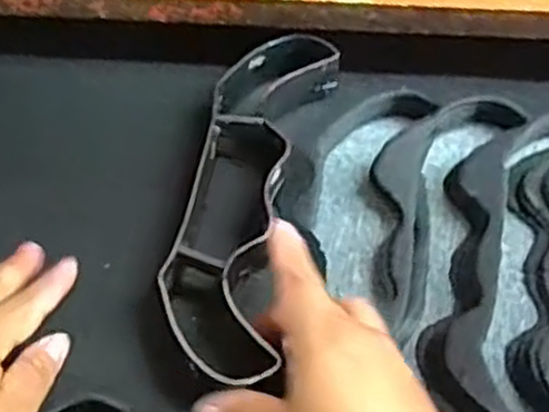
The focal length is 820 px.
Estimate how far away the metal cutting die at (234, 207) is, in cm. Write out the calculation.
Endpoints: (283, 35), (214, 381)
Actual size ≈ 20.1 cm
Size in the image = √((283 - 214)² + (381 - 35)²) = 353 px
Distance = focal length × actual size / size in the image = 820 × 20.1 / 353 = 46.7 cm
